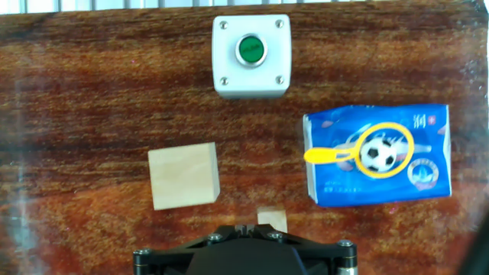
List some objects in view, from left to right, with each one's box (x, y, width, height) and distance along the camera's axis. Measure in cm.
- wooden block: [148, 143, 72, 67]; 34.7 cm
- wooden block: [257, 207, 30, 26]; 37.9 cm
- blue tissue pack: [303, 104, 149, 103]; 36.6 cm
- yellow toy racket: [304, 122, 111, 57]; 36.2 cm
- small soccer ball: [360, 138, 37, 35]; 35.4 cm

